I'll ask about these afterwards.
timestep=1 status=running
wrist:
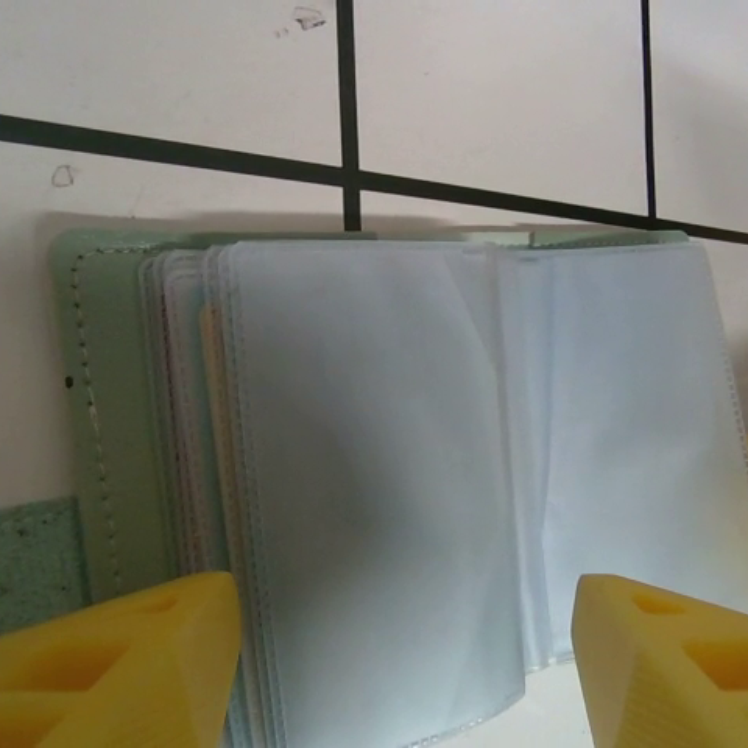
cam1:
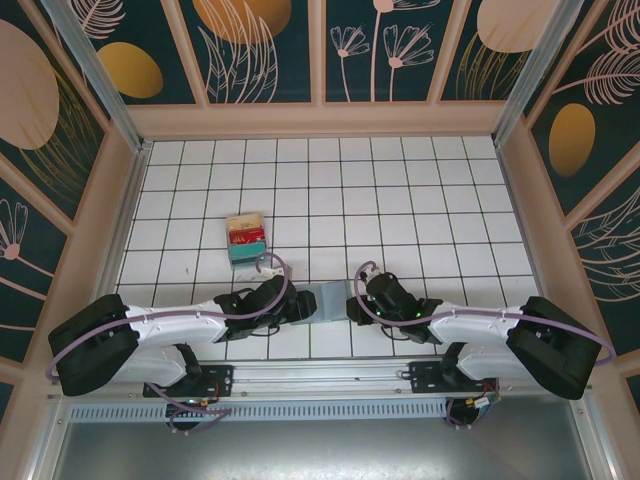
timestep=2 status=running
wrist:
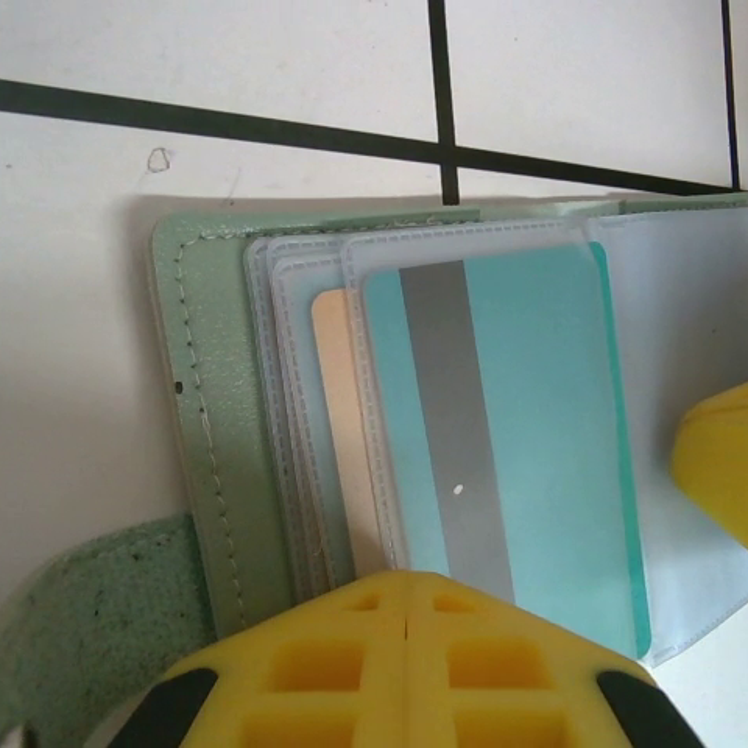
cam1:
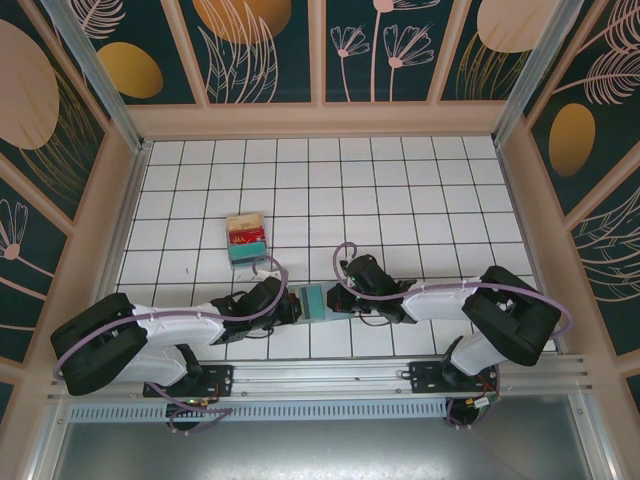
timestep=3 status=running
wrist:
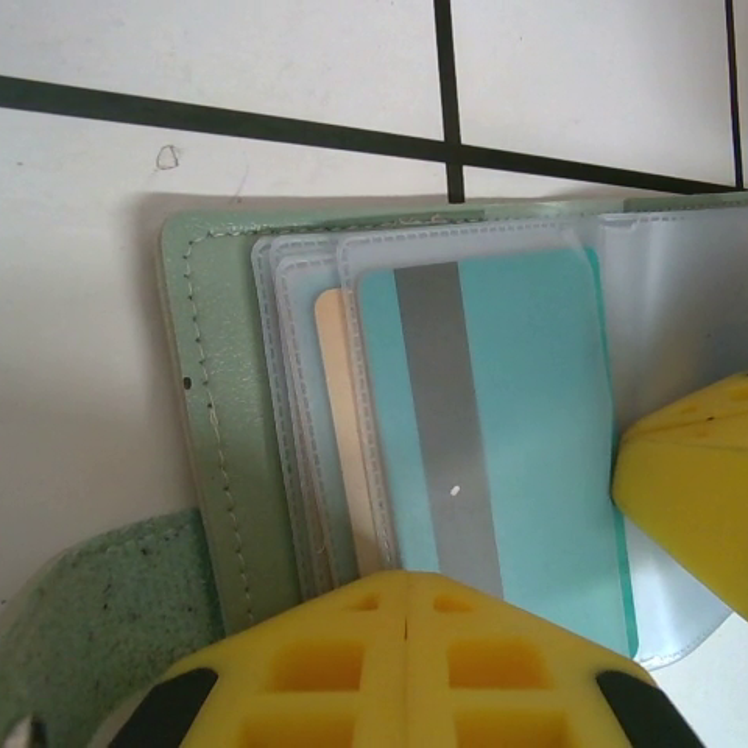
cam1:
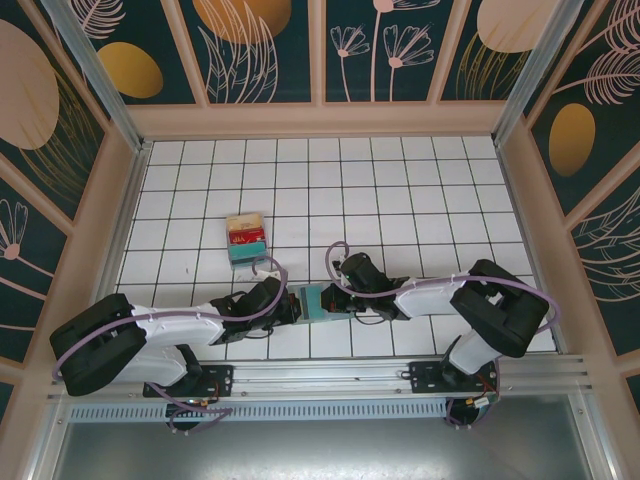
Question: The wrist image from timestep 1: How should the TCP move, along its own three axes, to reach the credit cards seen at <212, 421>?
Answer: left: 3.1cm, up: 2.2cm, forward: 1.6cm

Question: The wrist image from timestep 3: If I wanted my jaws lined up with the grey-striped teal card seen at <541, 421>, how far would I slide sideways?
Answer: right: 2.5cm

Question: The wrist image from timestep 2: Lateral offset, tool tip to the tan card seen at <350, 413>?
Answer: left: 0.9cm

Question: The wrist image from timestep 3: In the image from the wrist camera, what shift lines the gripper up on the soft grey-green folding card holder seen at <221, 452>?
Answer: left: 2.5cm, up: 2.6cm

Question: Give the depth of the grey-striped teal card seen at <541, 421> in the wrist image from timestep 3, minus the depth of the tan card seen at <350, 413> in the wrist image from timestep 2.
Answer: 2.1cm

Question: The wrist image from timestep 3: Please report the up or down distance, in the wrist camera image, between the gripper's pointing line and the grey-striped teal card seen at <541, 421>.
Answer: up: 1.5cm

